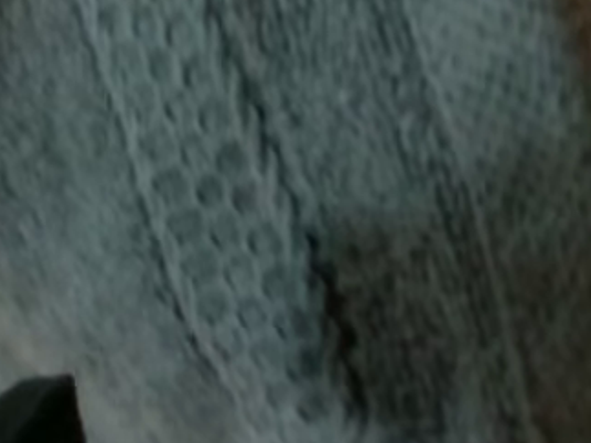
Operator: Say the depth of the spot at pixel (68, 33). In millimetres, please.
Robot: Looking through the camera, the spot at pixel (68, 33) is about 161 mm away.
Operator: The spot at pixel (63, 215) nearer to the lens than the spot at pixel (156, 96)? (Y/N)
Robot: N
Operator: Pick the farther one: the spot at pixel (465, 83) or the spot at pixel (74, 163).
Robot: Of the two, the spot at pixel (465, 83) and the spot at pixel (74, 163), the farther is the spot at pixel (74, 163).
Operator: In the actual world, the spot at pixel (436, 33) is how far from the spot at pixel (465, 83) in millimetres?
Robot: The 3D distance between the spot at pixel (436, 33) and the spot at pixel (465, 83) comes to 6 mm.
